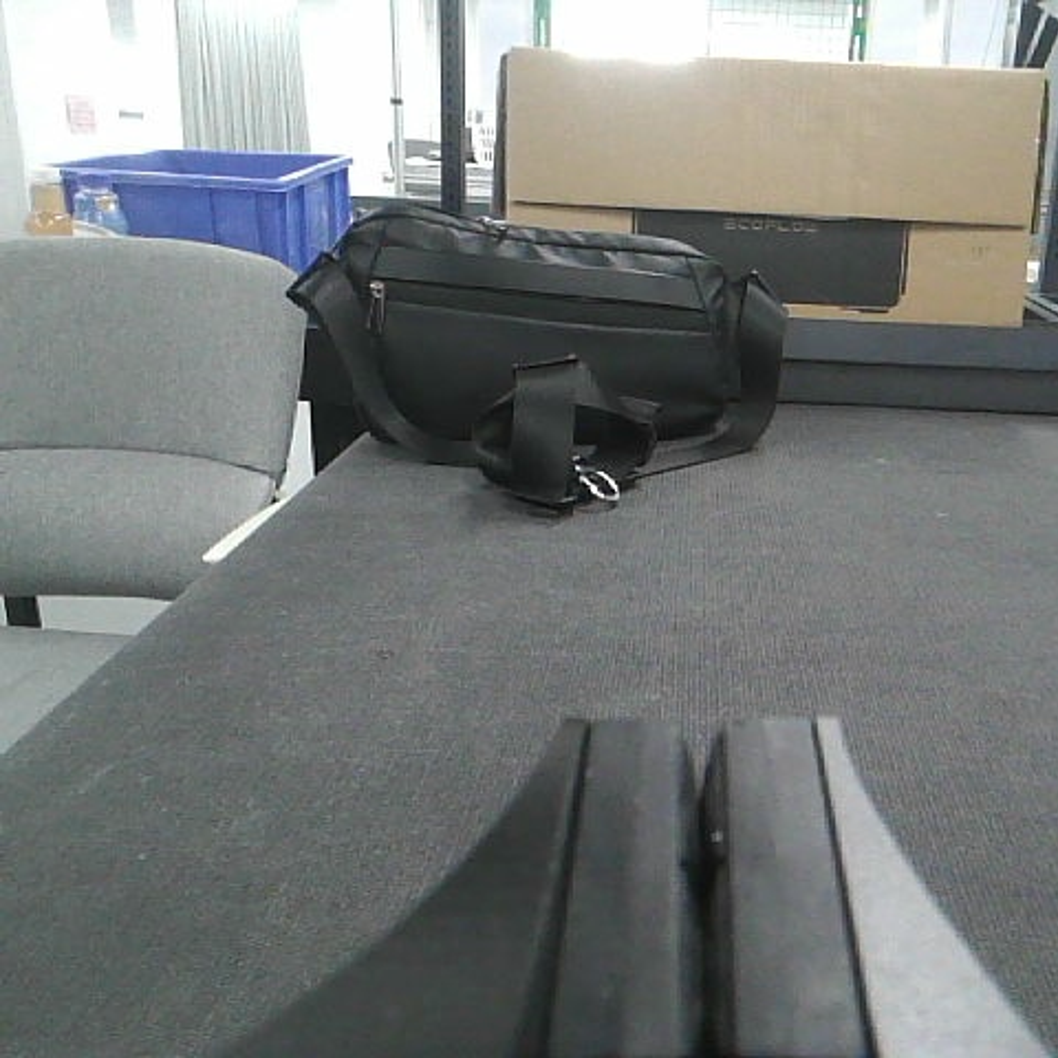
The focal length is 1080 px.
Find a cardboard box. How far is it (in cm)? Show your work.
Pixel: (873, 186)
Edges: (504, 175), (1035, 199)
Span in the image = √((1035 - 504)² + (199 - 175)²) = 532 px
Real span ≈ 43.8 cm
Depth = focal length × real span / span in the image = 1080 × 43.8 / 532 = 88.9 cm
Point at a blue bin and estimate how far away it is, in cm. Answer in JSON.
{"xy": [281, 208], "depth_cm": 140.2}
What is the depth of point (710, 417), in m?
0.816
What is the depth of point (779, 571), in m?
0.581
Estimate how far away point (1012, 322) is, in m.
0.926
